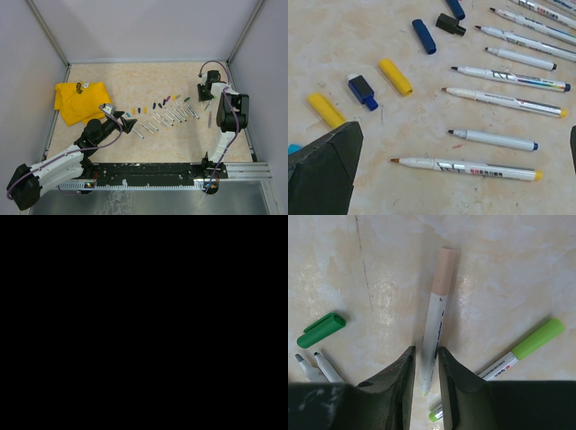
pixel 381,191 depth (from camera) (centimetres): 30
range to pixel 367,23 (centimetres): 38
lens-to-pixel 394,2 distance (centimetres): 41
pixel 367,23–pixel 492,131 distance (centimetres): 17
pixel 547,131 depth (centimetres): 36
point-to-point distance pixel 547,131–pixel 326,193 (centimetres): 28
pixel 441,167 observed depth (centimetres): 31
